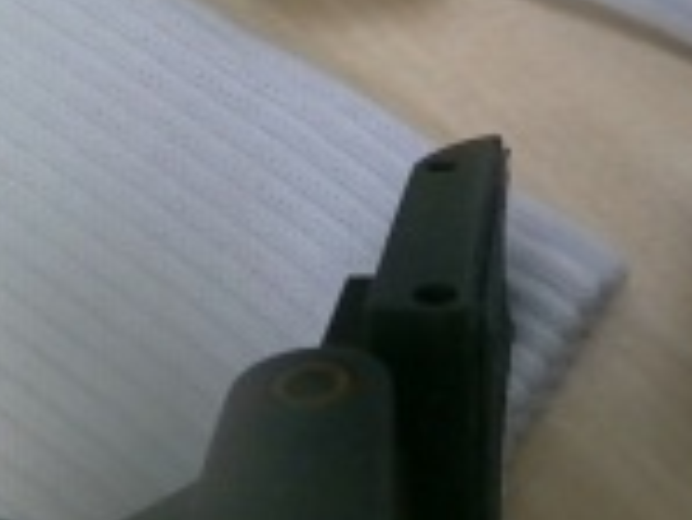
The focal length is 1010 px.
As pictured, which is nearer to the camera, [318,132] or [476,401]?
[476,401]

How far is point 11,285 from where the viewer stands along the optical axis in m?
0.110

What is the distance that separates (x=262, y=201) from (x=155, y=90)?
1.9 centimetres

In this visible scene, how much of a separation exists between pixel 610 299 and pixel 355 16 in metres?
0.048

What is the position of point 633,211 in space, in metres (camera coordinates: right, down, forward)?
(0.034, -0.006, 0.117)

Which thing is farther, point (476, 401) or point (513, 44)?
point (513, 44)

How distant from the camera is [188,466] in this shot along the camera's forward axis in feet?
0.340

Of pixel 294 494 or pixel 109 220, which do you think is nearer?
pixel 294 494

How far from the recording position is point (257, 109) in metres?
0.115

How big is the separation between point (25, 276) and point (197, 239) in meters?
0.018

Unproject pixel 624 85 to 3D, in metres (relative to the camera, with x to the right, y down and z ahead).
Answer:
(0.034, -0.021, 0.120)

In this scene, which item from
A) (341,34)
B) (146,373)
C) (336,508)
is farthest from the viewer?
(341,34)

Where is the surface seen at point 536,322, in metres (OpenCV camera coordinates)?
(0.022, 0.007, 0.116)

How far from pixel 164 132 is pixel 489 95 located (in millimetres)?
39

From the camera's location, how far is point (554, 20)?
12.3cm

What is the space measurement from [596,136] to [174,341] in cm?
5.3

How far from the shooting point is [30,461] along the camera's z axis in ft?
0.349

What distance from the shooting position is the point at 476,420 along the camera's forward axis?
2.92 inches

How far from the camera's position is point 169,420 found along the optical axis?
10.4 cm

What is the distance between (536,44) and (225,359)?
5.4 centimetres

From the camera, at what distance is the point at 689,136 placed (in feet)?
0.383

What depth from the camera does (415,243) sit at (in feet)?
0.263

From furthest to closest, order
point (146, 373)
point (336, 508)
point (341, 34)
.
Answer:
point (341, 34)
point (146, 373)
point (336, 508)
